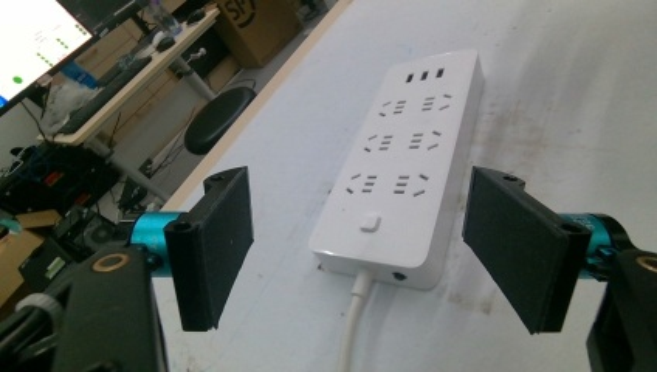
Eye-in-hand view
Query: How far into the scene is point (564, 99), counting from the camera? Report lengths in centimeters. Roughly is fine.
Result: approx. 25 cm
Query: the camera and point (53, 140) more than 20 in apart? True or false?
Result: true
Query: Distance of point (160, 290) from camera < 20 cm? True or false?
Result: false
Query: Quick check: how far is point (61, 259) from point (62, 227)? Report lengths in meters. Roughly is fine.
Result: approx. 0.24 m
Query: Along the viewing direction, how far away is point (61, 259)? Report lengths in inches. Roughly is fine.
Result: approx. 48 in
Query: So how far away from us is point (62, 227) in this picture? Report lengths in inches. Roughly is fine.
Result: approx. 55 in
